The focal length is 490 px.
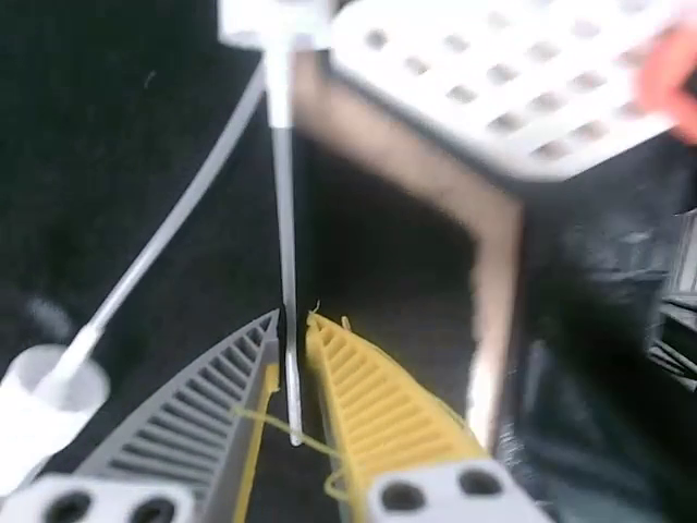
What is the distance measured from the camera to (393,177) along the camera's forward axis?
0.13 metres

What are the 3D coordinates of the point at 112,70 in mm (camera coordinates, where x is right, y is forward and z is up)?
(-58, 130, 48)

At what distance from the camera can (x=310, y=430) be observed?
0.479ft

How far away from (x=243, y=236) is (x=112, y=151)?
0.04 meters

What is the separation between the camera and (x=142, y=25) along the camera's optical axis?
0.13 meters

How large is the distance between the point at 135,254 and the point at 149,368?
3.4 centimetres

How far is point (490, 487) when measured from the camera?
0.08 metres

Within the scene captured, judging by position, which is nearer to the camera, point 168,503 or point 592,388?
point 168,503

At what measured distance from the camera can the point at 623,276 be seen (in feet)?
0.45

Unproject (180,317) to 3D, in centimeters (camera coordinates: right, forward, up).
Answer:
(-4.3, 13.9, -1.8)

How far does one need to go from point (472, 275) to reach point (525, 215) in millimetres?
22

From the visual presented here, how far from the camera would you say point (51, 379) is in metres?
0.14

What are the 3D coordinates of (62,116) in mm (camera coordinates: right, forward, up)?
(-72, 132, 37)

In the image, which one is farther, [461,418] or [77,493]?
[461,418]

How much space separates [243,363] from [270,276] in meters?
0.03

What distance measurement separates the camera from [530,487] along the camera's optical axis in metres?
0.15

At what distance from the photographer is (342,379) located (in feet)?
0.35

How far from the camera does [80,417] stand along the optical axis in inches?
5.50

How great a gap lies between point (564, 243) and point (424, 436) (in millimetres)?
76

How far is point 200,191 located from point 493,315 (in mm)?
89

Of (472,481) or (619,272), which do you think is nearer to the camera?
(472,481)
